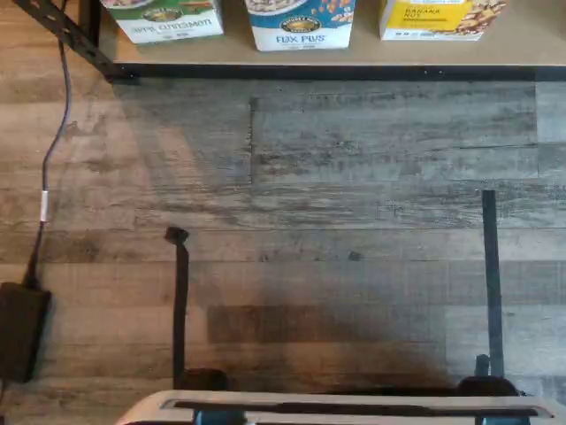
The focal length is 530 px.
Estimate how far from the lens point x=196, y=289 is. No need to be exact. About 804 mm
What's the depth to point x=169, y=234? No need to be exact. About 809 mm
Give an estimate of the distance between point x=34, y=338 and point x=219, y=372. No need to be exact. About 300 mm
Is the gap between the camera and point x=34, y=338 smaller than 1500 mm? Yes
Please tell me the depth of point x=493, y=187 as seen from the camera. No need to be exact. About 784 mm
